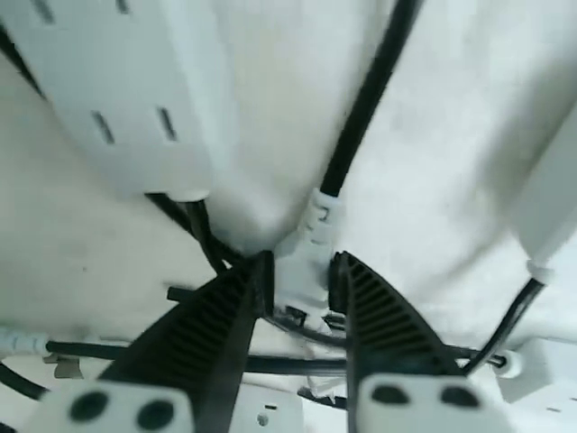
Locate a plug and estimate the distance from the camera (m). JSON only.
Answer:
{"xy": [309, 236], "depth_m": 0.111}

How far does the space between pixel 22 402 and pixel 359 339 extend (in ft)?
0.665

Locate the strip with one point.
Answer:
[116, 99]

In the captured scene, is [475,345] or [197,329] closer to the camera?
[197,329]

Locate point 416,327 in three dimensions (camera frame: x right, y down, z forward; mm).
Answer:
(31, 27, 95)

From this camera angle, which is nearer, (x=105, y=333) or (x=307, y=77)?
(x=307, y=77)

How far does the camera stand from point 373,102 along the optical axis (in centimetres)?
8.3

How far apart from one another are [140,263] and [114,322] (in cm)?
4.0

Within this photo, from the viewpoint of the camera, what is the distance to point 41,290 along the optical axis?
0.135 meters

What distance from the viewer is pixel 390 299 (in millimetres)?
104

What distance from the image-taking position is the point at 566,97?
8.0cm

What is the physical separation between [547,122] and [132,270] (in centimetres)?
11.5

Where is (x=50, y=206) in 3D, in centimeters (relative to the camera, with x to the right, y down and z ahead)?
(-6.1, -0.1, 10.7)

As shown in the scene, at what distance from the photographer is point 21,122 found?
0.089 m

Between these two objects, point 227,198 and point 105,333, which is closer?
point 227,198

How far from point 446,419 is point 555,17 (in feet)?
0.231

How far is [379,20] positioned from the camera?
0.071 metres

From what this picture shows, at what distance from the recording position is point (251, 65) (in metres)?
0.078

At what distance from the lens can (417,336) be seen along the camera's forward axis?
92mm
